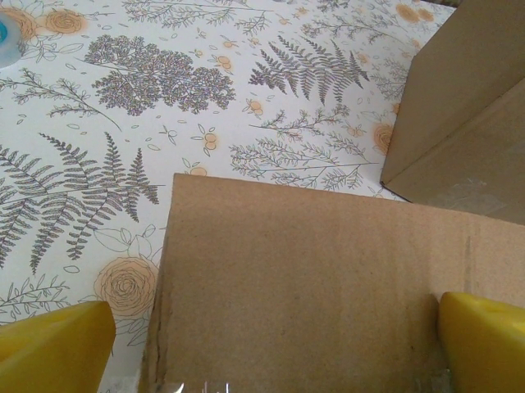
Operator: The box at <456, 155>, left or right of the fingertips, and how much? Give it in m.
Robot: Close to 0.15 metres to the right.
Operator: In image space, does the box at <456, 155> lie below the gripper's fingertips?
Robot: No.
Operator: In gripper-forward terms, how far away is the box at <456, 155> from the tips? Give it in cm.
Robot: Approx. 17 centimetres.
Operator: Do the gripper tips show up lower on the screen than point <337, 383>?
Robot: No.
